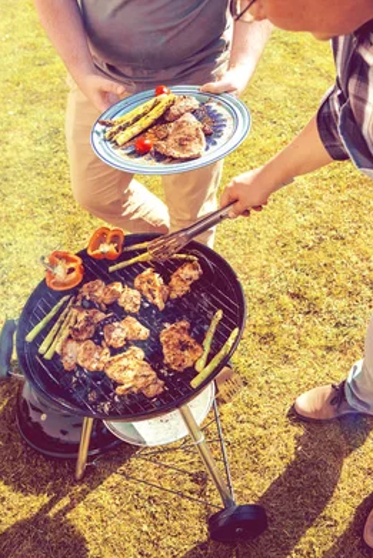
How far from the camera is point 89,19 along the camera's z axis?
311 cm

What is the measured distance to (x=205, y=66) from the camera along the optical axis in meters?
3.30

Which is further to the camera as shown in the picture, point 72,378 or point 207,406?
point 207,406

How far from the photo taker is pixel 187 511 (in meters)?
3.54

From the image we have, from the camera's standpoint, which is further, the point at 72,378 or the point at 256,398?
the point at 256,398

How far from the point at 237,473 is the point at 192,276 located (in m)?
1.51

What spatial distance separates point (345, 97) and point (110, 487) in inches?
110

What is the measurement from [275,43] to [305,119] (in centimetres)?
184

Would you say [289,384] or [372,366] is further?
[289,384]

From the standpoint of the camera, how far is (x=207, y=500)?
11.7ft

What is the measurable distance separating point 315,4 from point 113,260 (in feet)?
6.03

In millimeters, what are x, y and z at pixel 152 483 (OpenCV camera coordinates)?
(-212, 1291, 3675)

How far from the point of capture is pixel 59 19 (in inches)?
123

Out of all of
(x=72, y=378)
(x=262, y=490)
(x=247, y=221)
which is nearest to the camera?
(x=72, y=378)

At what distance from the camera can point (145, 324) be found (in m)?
2.87

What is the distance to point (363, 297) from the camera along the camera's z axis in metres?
4.37

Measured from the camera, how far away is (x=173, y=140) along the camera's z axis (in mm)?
2824

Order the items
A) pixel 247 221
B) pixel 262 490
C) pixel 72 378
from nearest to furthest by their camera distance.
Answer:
pixel 72 378 < pixel 262 490 < pixel 247 221

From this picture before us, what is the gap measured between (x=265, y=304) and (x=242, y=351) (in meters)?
0.46

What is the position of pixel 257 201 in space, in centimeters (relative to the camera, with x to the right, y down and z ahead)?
(36, -39, 274)

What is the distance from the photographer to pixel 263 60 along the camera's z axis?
22.7 feet

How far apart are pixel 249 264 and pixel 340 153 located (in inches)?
93.2

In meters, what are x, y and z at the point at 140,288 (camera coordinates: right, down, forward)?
(-0.23, 0.05, 2.91)
